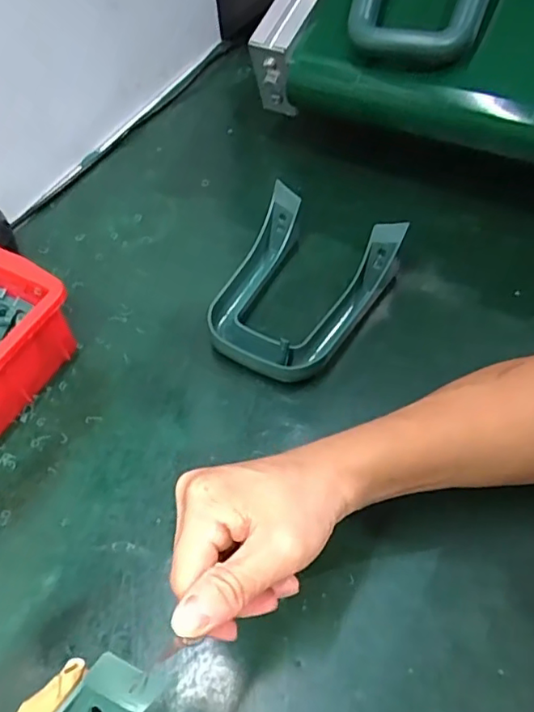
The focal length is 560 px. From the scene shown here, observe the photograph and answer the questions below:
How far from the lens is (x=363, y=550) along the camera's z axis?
1.238 feet

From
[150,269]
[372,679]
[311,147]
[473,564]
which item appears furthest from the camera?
[311,147]

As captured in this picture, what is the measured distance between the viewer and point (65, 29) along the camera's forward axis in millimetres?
564

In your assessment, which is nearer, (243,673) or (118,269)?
(243,673)

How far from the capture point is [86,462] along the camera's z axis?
422 mm

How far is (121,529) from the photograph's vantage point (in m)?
0.392

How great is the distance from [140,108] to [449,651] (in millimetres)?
650

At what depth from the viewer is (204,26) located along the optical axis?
0.723 m

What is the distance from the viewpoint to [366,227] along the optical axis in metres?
0.557

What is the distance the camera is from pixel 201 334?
0.482 metres

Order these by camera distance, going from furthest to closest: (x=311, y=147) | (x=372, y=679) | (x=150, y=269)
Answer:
(x=311, y=147) → (x=150, y=269) → (x=372, y=679)

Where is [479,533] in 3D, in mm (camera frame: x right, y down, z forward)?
(142, 119, 378)

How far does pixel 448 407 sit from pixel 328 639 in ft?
0.528

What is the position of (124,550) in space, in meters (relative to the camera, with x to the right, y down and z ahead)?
(-0.097, 0.132, 0.383)

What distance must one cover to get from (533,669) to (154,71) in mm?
706

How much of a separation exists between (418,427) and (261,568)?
125 mm

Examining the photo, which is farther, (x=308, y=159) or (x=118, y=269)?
(x=308, y=159)

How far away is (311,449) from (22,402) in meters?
0.258

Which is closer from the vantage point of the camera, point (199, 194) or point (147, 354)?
point (147, 354)

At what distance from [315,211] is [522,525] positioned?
349mm

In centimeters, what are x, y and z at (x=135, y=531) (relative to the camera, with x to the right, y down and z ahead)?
(-9.1, 12.1, 39.1)

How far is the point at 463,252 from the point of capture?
0.574m

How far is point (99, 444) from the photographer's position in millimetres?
431
